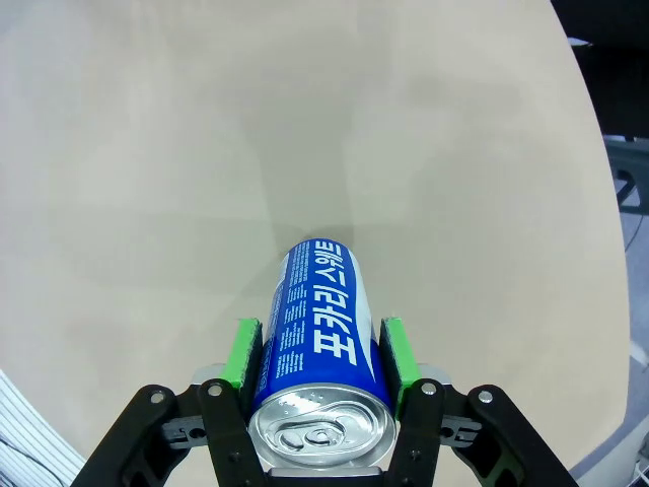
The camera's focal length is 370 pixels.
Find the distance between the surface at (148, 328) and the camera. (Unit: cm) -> It's roughly 25.0 cm from the lens.
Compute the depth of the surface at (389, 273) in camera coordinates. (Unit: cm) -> 26.1 cm.
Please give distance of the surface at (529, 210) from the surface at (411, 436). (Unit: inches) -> Approximately 9.5 in.
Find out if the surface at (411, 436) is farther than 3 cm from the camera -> Yes
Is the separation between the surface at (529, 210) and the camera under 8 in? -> No
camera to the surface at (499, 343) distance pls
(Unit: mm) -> Around 296 mm.
